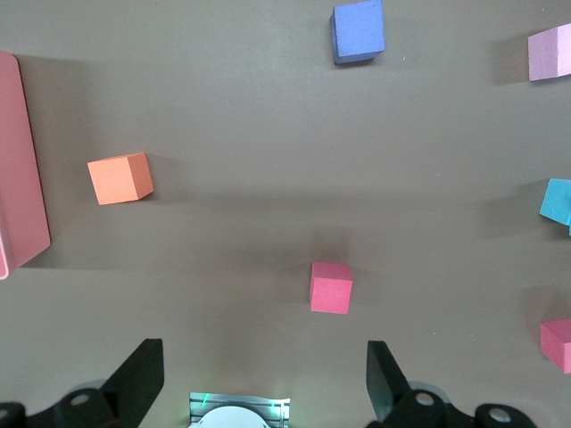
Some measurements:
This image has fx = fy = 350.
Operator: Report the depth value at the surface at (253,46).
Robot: 48.9 cm.
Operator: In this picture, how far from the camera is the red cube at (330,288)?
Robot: 52.8 cm.
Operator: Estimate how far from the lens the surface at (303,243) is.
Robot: 57.5 cm.
